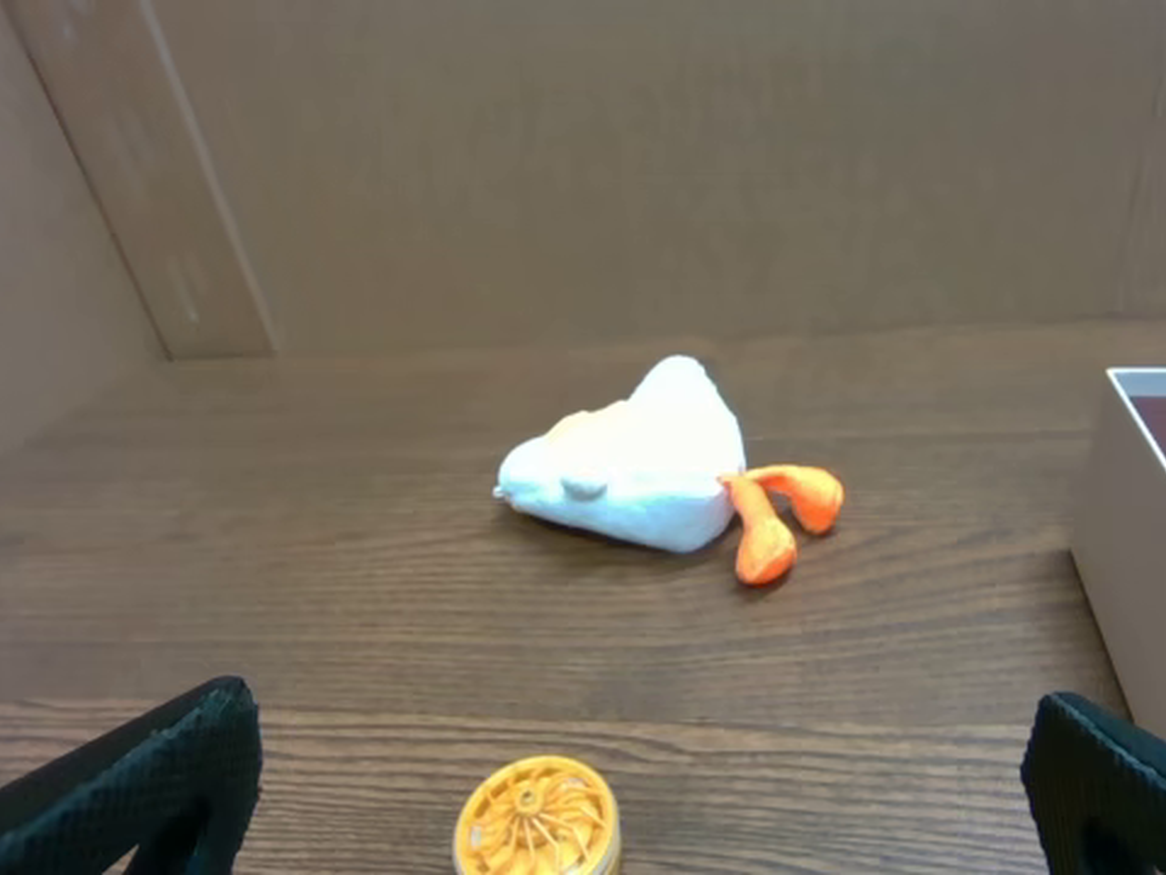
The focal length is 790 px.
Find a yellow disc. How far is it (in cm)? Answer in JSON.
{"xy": [538, 822], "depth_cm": 24.3}
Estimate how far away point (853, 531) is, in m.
0.39
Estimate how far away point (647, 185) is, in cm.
56.4
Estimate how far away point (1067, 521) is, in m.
0.38
